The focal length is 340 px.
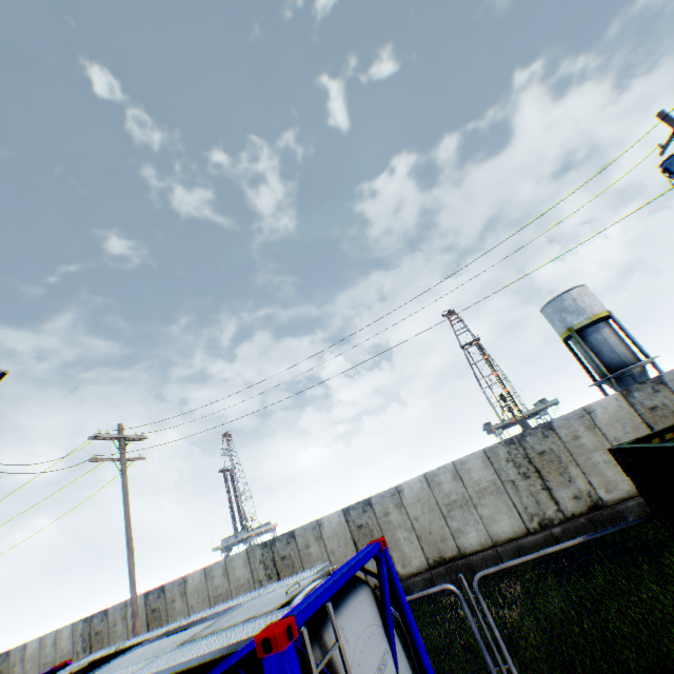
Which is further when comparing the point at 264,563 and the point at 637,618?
the point at 264,563

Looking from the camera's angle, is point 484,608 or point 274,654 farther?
point 484,608

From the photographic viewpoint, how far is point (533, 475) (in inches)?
463

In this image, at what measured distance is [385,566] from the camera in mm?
4613

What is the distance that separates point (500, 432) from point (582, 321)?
4735cm

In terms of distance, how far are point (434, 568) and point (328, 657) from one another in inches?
452

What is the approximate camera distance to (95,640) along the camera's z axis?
53.7 feet

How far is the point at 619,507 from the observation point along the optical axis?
1063cm

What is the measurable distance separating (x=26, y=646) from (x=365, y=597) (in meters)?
25.4

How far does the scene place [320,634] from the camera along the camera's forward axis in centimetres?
310

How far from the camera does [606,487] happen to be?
10.9 m

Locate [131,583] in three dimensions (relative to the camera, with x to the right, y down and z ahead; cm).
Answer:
(-703, 843, 1150)

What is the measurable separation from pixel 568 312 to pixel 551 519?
75.3 feet

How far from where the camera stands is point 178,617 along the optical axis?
49.6 feet

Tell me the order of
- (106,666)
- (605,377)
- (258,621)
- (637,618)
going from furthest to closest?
(605,377) → (637,618) → (106,666) → (258,621)

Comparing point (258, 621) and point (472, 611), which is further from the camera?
point (472, 611)

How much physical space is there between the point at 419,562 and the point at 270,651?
39.5ft

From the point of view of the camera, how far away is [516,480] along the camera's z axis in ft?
39.0

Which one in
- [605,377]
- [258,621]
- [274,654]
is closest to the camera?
[274,654]

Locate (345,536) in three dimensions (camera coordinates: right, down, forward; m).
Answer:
(0.36, 7.98, 13.47)

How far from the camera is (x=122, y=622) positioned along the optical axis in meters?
16.1

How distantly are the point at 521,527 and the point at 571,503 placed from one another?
1768 millimetres

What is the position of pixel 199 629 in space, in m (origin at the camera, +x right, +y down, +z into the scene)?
(-1.61, 3.42, 3.95)
